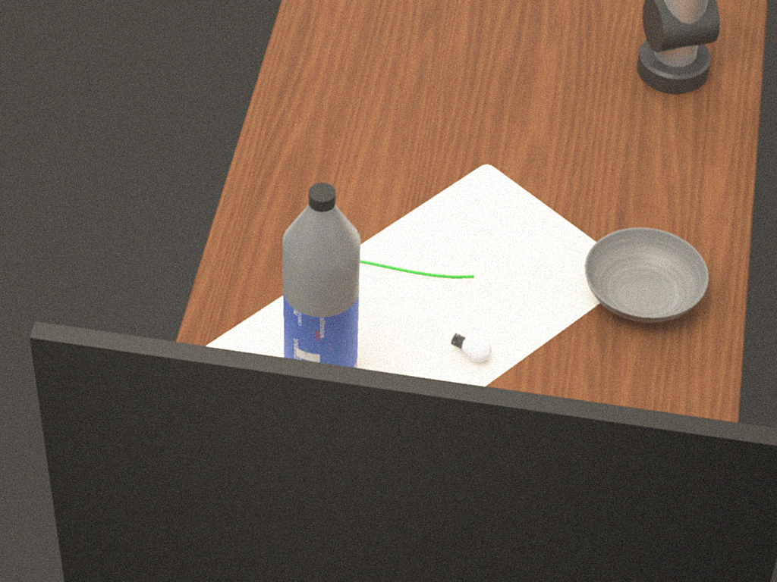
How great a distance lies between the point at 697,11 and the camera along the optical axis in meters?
2.862

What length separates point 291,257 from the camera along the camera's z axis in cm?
239.5

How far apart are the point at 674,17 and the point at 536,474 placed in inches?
41.94

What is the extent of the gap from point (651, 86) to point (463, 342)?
1.833ft

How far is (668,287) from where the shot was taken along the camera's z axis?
2.697 m

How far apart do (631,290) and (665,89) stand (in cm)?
37.9

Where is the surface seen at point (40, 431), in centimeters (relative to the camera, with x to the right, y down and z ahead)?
(-53.5, 21.6, 330.9)

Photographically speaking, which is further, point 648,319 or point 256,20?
point 256,20

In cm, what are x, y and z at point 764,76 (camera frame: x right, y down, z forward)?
(68.5, -39.2, 391.9)

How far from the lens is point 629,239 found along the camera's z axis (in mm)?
2719

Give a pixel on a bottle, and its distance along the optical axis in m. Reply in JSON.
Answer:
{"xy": [321, 283], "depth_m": 2.401}

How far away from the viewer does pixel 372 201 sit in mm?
2792

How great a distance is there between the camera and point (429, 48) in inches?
118.12

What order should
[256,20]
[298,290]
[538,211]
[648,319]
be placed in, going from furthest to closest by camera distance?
[256,20]
[538,211]
[648,319]
[298,290]

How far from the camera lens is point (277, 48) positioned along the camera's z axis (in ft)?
9.809

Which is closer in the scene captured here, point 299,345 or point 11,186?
point 299,345

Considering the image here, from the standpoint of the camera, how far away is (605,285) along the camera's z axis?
105.95 inches

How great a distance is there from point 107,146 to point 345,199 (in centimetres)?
105.3
